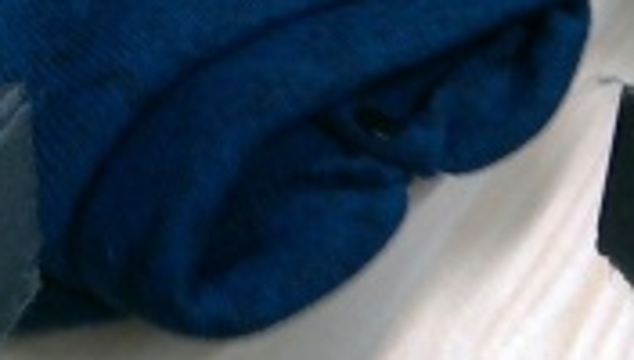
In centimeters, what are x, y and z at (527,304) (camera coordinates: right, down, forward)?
(5.3, 3.1, 21.1)

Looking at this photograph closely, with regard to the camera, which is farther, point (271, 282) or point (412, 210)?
point (412, 210)

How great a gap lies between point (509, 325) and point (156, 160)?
11.1cm

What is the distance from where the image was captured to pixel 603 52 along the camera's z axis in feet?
0.963

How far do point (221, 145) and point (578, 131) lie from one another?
161 millimetres

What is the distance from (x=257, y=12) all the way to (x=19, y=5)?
5.2 centimetres

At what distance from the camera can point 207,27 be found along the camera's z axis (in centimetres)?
16.0

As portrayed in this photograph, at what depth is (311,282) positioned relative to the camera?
145 mm

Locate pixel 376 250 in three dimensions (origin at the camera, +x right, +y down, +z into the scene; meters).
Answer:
(0.012, 0.014, 0.163)

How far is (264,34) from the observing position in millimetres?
169

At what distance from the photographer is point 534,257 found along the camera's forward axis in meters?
0.222

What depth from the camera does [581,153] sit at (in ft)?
0.834

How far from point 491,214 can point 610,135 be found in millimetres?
66

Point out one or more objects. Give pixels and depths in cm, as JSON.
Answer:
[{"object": "folded navy garment", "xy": [156, 12], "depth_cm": 15.7}]

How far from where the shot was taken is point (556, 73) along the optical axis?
0.689ft

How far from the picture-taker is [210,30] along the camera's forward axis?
0.160 meters

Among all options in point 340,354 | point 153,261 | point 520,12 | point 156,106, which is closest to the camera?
point 153,261

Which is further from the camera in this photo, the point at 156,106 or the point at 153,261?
the point at 156,106
